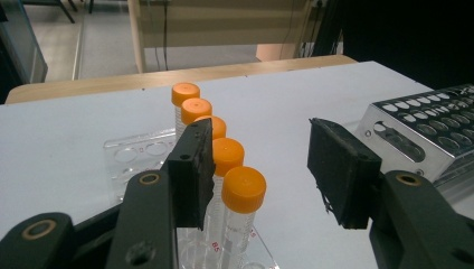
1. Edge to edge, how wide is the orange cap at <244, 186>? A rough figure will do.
The orange cap at <244, 186>: about 2 centimetres.
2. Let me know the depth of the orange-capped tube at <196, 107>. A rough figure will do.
Depth: 16 centimetres.
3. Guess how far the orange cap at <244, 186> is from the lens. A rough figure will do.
It's 11 centimetres away.
